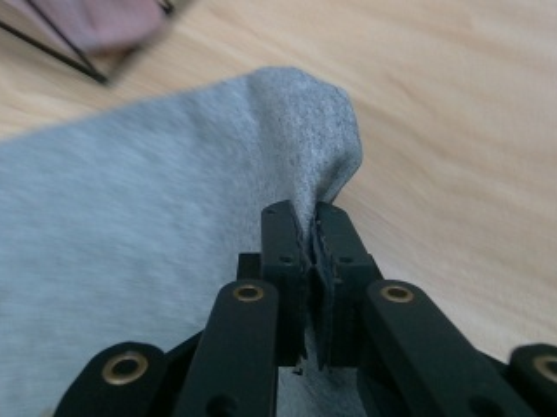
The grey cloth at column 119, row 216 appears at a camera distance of 18 cm.
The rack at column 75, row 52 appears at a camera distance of 20 cm.
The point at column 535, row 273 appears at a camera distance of 16 cm.
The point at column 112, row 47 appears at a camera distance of 22 cm.
